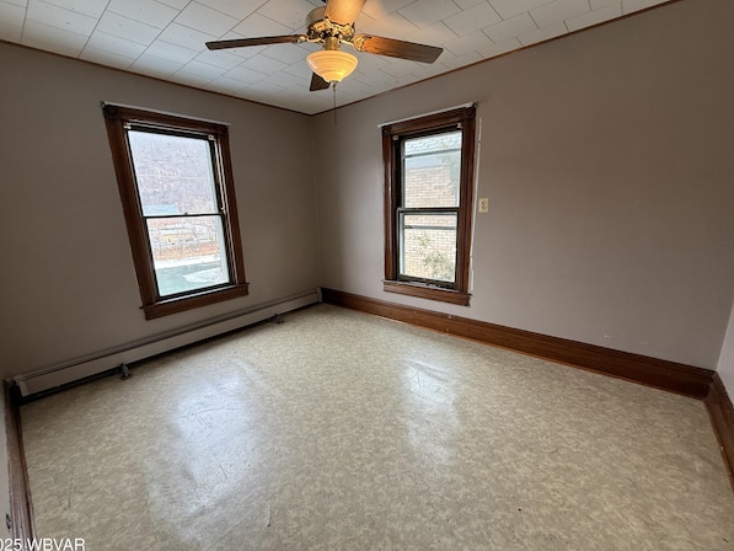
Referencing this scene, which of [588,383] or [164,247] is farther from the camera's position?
[164,247]

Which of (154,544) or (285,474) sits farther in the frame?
(285,474)

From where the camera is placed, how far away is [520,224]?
271 centimetres

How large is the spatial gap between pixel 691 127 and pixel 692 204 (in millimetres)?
473

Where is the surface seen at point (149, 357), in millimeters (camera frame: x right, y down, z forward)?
(-2023, 759, 2907)

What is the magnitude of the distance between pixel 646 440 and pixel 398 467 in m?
1.42

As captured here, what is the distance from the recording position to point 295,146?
3934mm

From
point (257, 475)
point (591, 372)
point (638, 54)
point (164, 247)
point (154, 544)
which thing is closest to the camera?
point (154, 544)

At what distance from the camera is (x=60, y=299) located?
2.42 metres

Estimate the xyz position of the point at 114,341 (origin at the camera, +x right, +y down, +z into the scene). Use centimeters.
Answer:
(-219, 57, 272)

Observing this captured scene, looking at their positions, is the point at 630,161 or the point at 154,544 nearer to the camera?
the point at 154,544

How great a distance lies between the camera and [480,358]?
279 centimetres

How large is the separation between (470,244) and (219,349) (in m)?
2.67

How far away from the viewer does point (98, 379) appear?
2604 millimetres

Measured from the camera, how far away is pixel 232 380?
2.54 metres

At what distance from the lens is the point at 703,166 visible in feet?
6.41

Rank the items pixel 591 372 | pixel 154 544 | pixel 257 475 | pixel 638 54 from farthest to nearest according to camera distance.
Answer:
pixel 591 372, pixel 638 54, pixel 257 475, pixel 154 544

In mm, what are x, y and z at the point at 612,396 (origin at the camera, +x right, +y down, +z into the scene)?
(1707, 841, 2191)

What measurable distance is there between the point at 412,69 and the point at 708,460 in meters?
3.27

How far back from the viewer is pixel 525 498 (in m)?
1.46

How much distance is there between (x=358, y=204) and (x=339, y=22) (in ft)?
7.77

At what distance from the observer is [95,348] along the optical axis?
2615 millimetres

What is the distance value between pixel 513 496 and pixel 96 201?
3460 mm
